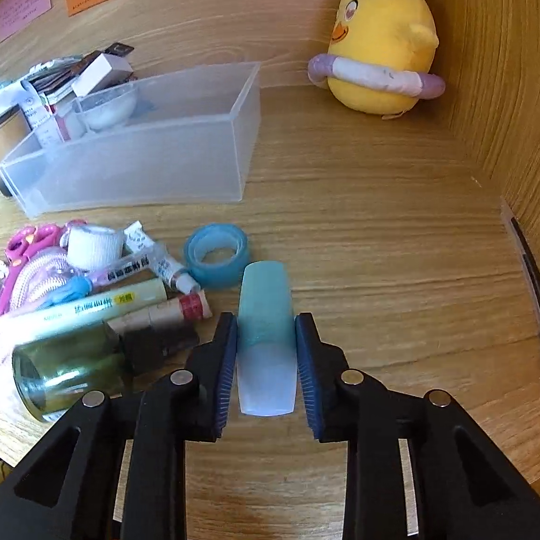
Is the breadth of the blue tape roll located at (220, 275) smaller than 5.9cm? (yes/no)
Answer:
Yes
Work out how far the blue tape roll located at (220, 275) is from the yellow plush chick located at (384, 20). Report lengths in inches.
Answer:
11.1in
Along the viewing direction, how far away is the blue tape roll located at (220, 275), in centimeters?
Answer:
16.1cm
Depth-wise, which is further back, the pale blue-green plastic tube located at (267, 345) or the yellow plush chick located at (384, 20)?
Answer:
The yellow plush chick
